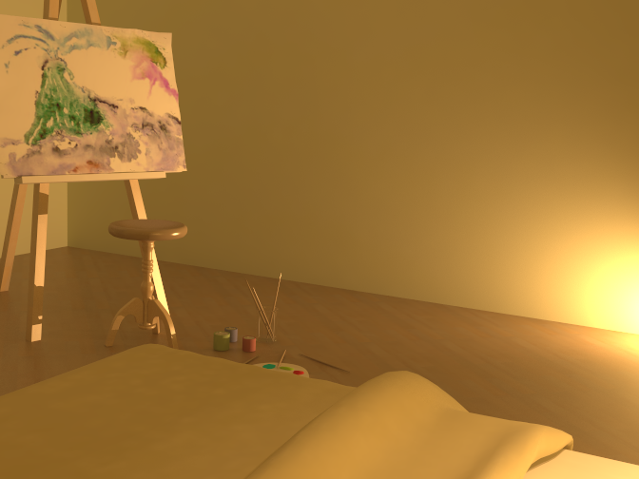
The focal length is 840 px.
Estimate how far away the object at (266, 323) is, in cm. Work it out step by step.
Opposite edges: (273, 305), (274, 341)
Actual size: about 17.2 cm
Size in the image = sqrt((274 - 273)^2 + (341 - 305)^2) = 36 px
Distance from the camera = focal length * actual size / size in the image = 840 * 17.2 / 36 = 401.3 cm
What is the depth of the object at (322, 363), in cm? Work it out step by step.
Opposite edges: (300, 354), (349, 372)
Actual size: about 22.6 cm
Size in the image = sqrt((349 - 300)^2 + (372 - 354)^2) = 52 px
Distance from the camera = focal length * actual size / size in the image = 840 * 22.6 / 52 = 365.1 cm
